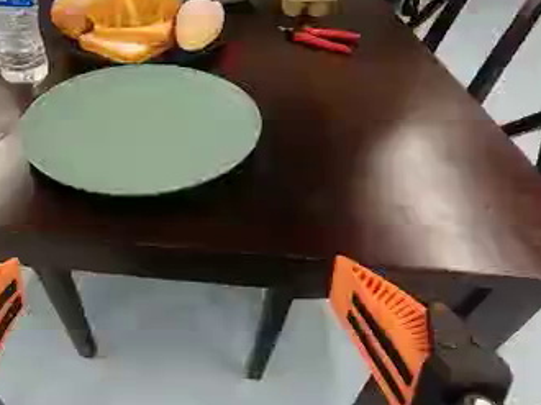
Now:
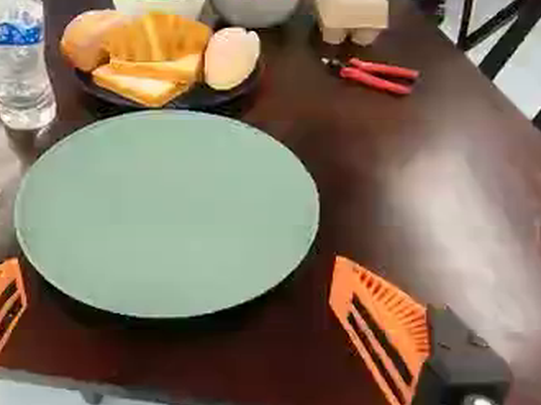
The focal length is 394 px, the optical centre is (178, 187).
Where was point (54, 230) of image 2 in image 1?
[50, 148]
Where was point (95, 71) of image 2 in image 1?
[81, 36]
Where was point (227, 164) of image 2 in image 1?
[192, 104]
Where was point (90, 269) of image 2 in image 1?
[80, 171]
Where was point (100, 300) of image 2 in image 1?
[88, 188]
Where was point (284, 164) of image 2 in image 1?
[238, 101]
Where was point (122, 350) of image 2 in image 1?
[105, 222]
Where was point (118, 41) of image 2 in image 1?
[101, 12]
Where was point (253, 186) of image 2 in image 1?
[212, 117]
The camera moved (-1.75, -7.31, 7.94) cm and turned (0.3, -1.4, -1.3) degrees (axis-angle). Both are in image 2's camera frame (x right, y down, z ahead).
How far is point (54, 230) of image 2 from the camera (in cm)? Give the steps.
In image 1: (50, 148)
Lens distortion: small
Without the rotation = (50, 148) rotated by (-0.3, 1.4, 1.3) degrees = (62, 148)
Disparity in y = 148 - 230 = -82 px
Pixels from centre = 148 - 187 = -39 px
Depth = (focal length * move down - pixels from centre * move ahead) / disparity = (394 * (-7.31) - (-39) * 7.94) / (-82) = (-2880.14 - (-309.66)) / (-82) = -2570.48 / (-82) = 31.3 cm
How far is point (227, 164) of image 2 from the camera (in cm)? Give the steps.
In image 1: (192, 104)
Lens distortion: small
Without the rotation = (192, 104) rotated by (-0.3, 1.4, 1.3) degrees = (203, 106)
Disparity in y = 106 - 164 = -58 px
Pixels from centre = 106 - 187 = -81 px
Depth = (focal length * move down - pixels from centre * move ahead) / disparity = (394 * (-7.31) - (-81) * 7.94) / (-58) = (-2880.14 - (-643.14)) / (-58) = -2237 / (-58) = 38.6 cm
